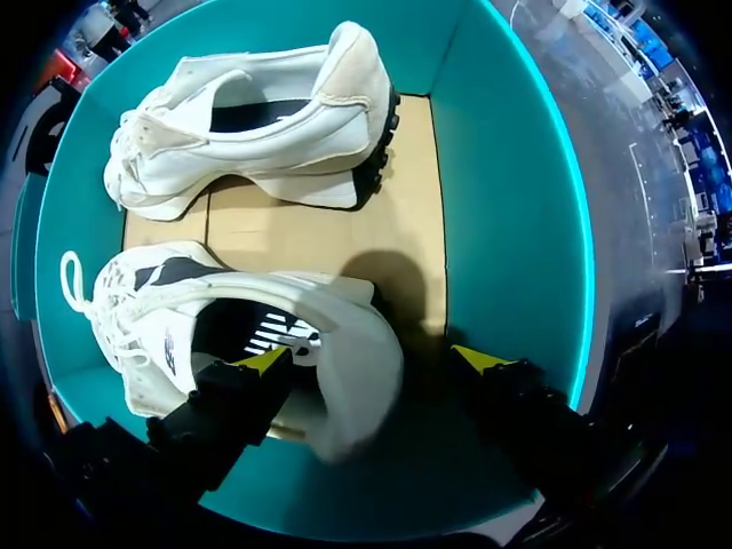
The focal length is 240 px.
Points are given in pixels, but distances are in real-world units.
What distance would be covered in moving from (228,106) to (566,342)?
254mm

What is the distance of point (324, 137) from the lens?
0.105 meters

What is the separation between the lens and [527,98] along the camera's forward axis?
69mm

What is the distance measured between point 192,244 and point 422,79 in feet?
0.818

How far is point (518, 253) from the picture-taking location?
96 millimetres

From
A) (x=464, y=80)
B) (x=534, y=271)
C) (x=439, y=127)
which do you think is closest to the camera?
(x=534, y=271)

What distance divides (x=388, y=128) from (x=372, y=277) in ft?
0.355

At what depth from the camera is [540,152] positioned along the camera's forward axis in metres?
0.072

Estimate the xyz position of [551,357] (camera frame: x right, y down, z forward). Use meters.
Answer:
(0.071, 0.036, 0.069)

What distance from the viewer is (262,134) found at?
0.306ft

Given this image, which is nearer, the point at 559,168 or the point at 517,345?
the point at 559,168

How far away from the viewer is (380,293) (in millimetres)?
186

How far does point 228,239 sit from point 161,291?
10.9 cm

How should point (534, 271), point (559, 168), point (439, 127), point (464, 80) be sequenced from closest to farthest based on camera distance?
point (559, 168) → point (534, 271) → point (464, 80) → point (439, 127)

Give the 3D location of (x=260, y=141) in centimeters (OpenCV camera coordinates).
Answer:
(-5.1, -5.8, 9.6)

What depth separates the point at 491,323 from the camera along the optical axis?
0.397ft

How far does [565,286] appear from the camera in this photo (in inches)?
2.59

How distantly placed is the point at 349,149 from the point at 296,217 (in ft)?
0.280

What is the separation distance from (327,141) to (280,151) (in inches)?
0.94

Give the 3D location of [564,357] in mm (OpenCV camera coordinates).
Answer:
(72, 34, 62)

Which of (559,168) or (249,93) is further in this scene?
(249,93)

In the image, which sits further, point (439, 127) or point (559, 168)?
point (439, 127)

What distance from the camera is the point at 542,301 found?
0.259ft
